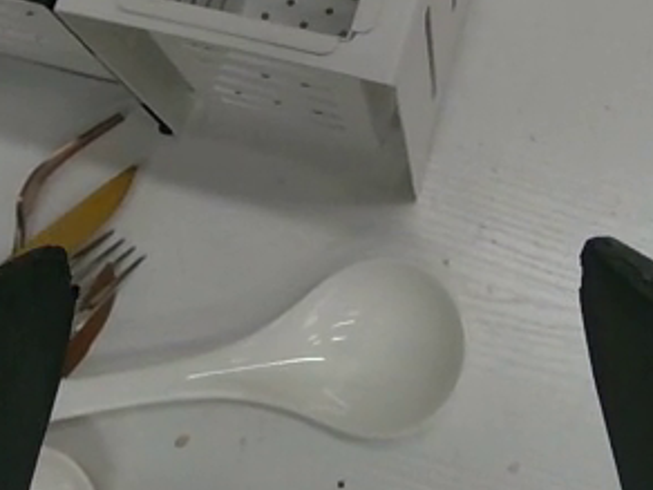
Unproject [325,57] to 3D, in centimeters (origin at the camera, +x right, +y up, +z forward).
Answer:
(0.0, 5.3, 24.4)

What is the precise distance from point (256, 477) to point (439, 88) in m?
0.167

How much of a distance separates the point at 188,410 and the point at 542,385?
0.139 meters

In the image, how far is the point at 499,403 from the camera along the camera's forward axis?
1.139 feet

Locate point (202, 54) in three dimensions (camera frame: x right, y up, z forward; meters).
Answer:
(-0.039, 0.060, 0.275)

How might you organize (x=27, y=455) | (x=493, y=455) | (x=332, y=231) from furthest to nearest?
(x=332, y=231) > (x=493, y=455) > (x=27, y=455)

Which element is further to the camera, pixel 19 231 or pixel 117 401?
pixel 19 231

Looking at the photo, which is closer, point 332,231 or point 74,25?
point 74,25

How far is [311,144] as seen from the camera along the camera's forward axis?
0.367 metres

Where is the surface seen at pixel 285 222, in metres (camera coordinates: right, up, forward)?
(-0.017, 0.010, 0.371)

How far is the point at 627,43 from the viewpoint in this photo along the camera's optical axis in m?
0.367

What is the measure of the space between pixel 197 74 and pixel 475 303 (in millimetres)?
141

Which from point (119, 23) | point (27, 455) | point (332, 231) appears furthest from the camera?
point (332, 231)

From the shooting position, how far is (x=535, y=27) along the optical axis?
1.226ft

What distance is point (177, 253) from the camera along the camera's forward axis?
37.4cm

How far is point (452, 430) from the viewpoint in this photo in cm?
34.7

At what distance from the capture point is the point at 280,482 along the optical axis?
1.155 ft

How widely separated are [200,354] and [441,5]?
0.550 ft

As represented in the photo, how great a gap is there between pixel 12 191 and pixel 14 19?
112 mm

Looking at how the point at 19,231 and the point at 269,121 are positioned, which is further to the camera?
the point at 19,231

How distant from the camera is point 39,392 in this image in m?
0.137

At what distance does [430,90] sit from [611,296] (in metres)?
0.194

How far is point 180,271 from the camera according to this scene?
37.3 centimetres
